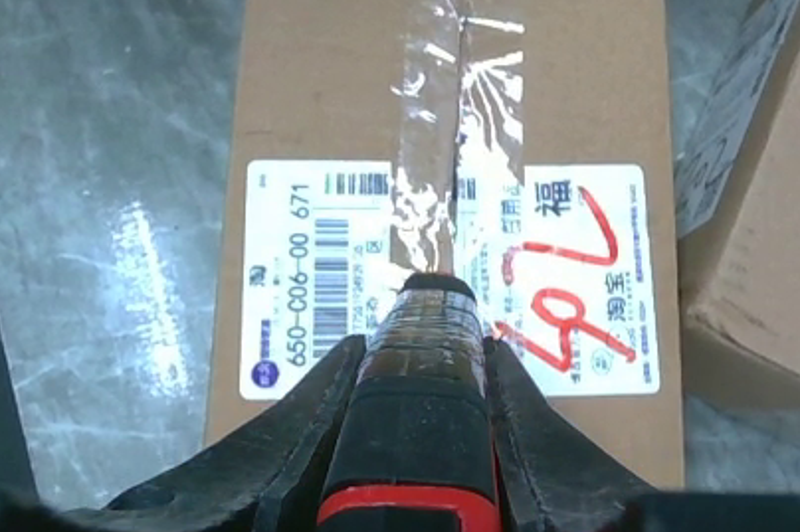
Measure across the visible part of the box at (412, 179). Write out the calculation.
Real size ≈ 14.5 cm
Endpoints: (230, 162), (671, 204)
Size in the image = √((671 − 230)² + (204 − 162)²) = 443 px
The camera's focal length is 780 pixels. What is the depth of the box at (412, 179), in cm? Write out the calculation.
Distance from the camera = focal length × real size ÷ size in the image = 780 × 14.5 ÷ 443 = 25.5 cm
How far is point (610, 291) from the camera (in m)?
0.250
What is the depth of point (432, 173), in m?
0.255
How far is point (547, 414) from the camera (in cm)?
10.5
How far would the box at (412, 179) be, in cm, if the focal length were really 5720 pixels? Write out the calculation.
Distance from the camera = focal length × real size ÷ size in the image = 5720 × 14.5 ÷ 443 = 187.2 cm
